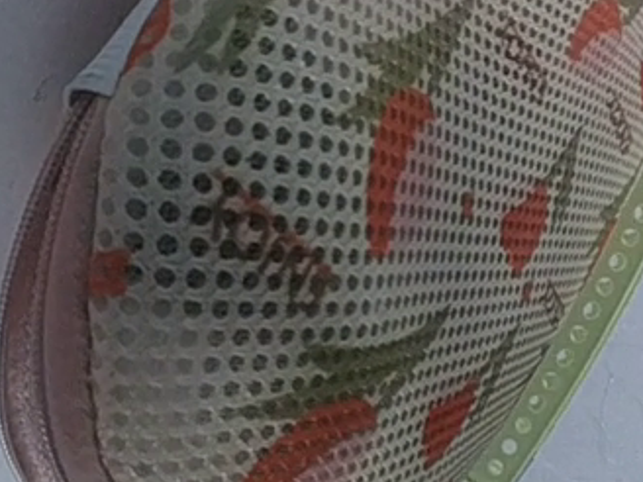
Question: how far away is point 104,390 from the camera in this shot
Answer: About 7.9 centimetres.

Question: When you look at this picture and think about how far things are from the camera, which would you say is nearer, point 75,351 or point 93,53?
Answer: Point 75,351.

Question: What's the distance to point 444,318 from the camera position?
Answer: About 11.9 centimetres.

